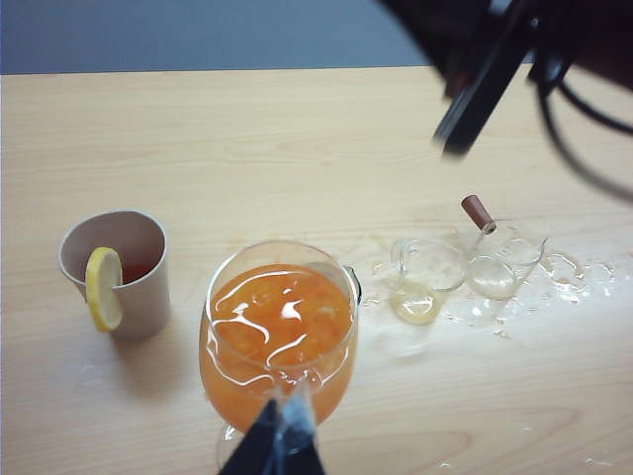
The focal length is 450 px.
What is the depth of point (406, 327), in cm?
42.2
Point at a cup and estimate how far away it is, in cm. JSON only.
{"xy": [508, 249], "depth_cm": 50.5}
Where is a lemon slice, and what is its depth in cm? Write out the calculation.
Location: (104, 274)
Opposite edges: (103, 247), (103, 331)
Size in pixels = 331 - 247 = 84 px
True size: about 5.4 cm
Distance = focal length * true size / size in pixels = 450 * 5.4 / 84 = 28.9 cm
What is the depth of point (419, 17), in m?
0.193
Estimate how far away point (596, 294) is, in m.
0.477
